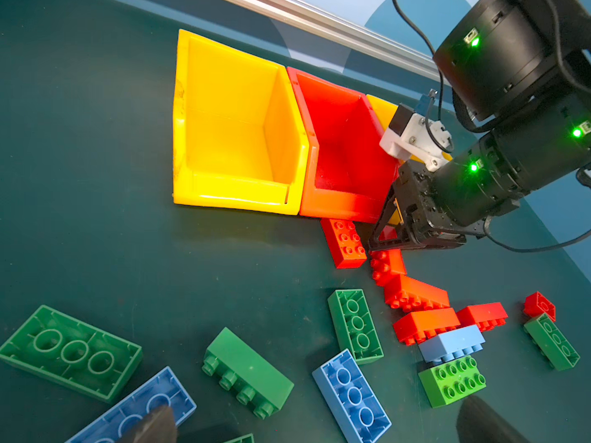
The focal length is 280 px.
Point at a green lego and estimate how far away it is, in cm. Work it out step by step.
Location: (263, 387)
Edge pixels: (209, 345), (282, 406)
Apparent size = √((282 - 209)² + (406 - 345)²) = 95 px
True size ≈ 6.2 cm
Distance from the camera = focal length · true size / apparent size = 280 · 6.2 / 95 = 18.3 cm
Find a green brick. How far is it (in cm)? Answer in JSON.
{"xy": [355, 328], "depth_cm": 25.2}
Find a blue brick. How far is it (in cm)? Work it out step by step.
Location: (352, 401)
Edge pixels: (332, 413), (371, 390)
Apparent size = √((371 - 332)² + (413 - 390)²) = 45 px
True size ≈ 3.6 cm
Distance from the camera = focal length · true size / apparent size = 280 · 3.6 / 45 = 22.4 cm
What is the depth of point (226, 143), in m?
0.335
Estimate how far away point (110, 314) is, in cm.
20.1
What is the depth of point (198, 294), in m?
0.233
